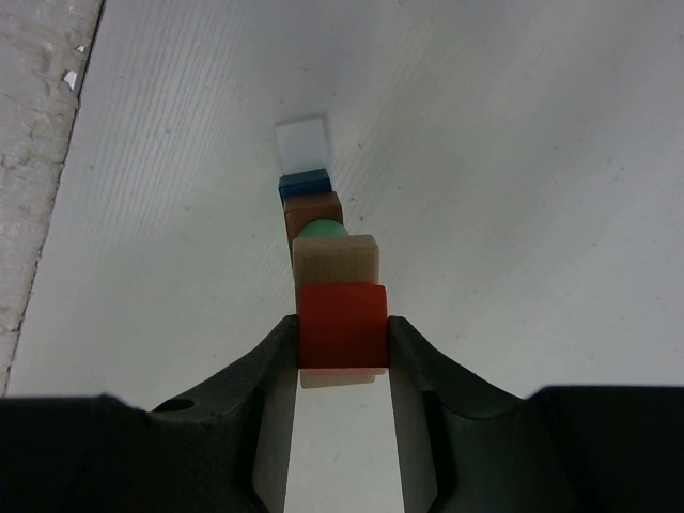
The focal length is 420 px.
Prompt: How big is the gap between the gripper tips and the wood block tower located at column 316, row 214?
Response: Around 83mm, I'd say.

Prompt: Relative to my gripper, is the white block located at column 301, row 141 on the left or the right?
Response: Left!

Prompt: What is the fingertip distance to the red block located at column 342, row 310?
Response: It's 7mm.

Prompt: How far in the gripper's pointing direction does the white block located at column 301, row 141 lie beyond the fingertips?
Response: Estimated 149mm.

